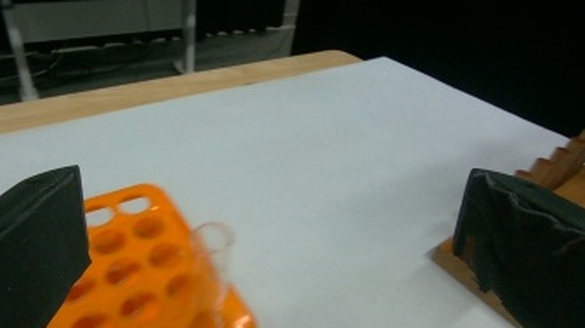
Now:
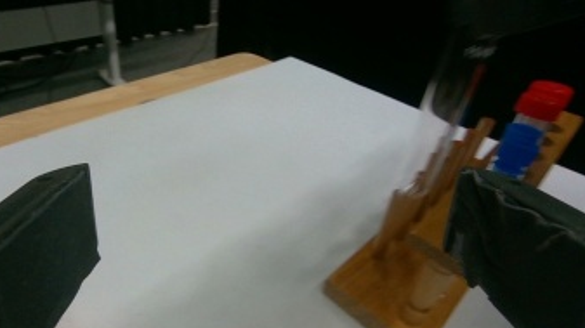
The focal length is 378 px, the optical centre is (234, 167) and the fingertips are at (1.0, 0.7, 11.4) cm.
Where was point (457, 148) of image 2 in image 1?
[562, 154]
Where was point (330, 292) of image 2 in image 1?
[440, 259]
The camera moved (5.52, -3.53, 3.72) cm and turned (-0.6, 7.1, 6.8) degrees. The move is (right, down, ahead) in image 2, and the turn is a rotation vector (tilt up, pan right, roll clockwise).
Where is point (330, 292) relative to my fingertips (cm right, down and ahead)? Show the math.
In image 1: (440, 259)
Lens distortion: small
Corrected for the turn = (440, 259) rotated by (0.6, -7.1, -6.8) degrees = (391, 229)
Parallax in y = 229 - 292 = -63 px
Pixels from centre = 229 - 167 = 62 px
Depth = (focal length * move down - pixels from centre * move ahead) / parallax = (378 * (-3.53) - 62 * 3.72) / (-63) = (-1334.34 - 230.64) / (-63) = -1564.98 / (-63) = 24.8 cm
Right of the camera = (x - centre x) * depth / focal length = (330 - 234) * 24.8 / 378 = 6.3 cm
Down from the camera = (y - centre y) * depth / focal length = (292 - 167) * 24.8 / 378 = 8.2 cm
Offset = (right, down, depth) - fingertips = (6.3, 8.2, 24.8) - (1.0, 0.7, 11.4) = (5.3, 7.5, 13.4) cm
If I closed now, would that point be between the fingertips? no
